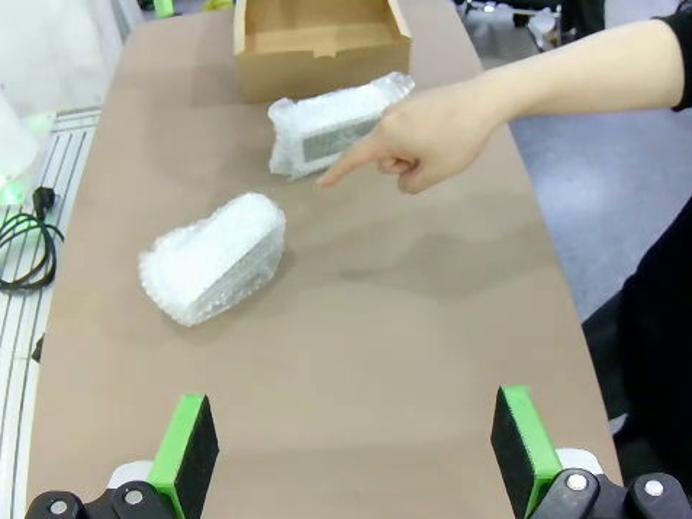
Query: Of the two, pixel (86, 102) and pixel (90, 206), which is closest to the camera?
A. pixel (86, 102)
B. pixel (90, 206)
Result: B.
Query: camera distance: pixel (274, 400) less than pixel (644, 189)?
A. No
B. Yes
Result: B.
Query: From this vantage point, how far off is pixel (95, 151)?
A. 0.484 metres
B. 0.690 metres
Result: B.
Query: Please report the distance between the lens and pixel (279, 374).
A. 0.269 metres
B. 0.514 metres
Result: B.
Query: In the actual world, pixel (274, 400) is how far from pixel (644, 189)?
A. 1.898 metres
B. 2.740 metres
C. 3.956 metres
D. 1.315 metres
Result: A.
